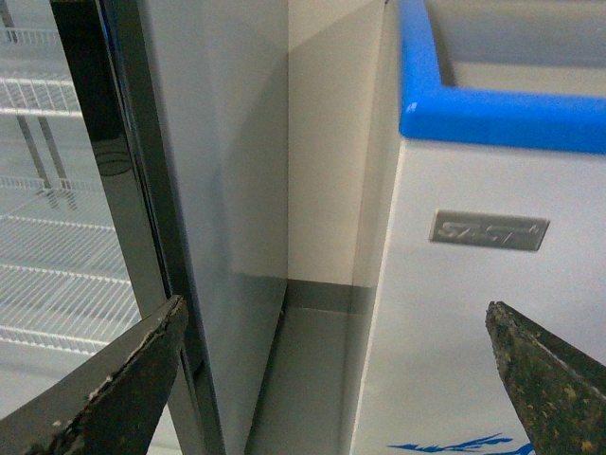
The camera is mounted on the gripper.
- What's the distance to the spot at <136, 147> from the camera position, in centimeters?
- 26.0 cm.
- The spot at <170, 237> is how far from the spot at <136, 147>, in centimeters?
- 8.6 cm.
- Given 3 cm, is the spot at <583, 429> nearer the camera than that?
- No.
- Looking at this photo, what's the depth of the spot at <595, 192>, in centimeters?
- 22.0 cm.
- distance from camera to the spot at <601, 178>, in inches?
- 8.4 in.
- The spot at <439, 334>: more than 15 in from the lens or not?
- No.
